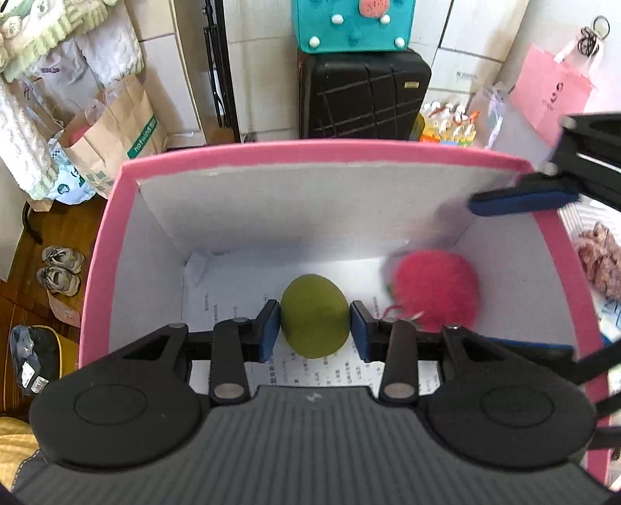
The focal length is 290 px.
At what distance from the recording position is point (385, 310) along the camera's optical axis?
0.186 metres

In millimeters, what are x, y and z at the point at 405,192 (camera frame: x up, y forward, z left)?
(24, 141, -47)

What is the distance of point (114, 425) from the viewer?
38 mm

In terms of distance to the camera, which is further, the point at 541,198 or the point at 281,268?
the point at 281,268

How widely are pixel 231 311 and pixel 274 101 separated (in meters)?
0.885

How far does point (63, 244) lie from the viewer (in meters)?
0.867

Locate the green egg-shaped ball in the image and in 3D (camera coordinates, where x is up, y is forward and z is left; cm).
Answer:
(314, 315), at (-3.9, 14.8, -0.1)

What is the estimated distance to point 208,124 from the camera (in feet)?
3.584

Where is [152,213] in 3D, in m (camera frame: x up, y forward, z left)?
(0.013, 0.126, 0.078)

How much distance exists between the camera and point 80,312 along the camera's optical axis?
0.761 metres

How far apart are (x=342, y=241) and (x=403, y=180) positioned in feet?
0.198

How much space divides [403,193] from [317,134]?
0.700 m

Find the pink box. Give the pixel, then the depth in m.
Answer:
(101, 249), 0.082 m

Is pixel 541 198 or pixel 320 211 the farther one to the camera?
pixel 320 211

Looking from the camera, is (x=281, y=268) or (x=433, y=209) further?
(x=281, y=268)

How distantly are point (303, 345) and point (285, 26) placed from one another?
32.91 inches

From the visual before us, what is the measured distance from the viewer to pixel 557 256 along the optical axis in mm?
108

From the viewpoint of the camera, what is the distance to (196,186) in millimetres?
120

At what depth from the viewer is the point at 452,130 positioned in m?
0.972
